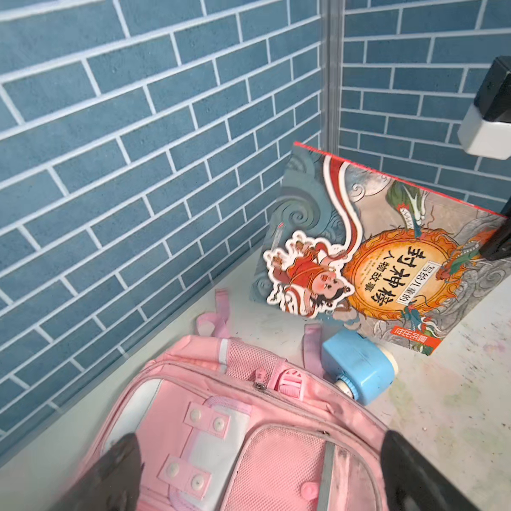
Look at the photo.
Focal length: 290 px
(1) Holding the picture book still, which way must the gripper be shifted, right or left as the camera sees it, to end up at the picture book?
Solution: right
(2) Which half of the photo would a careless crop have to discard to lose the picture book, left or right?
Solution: right
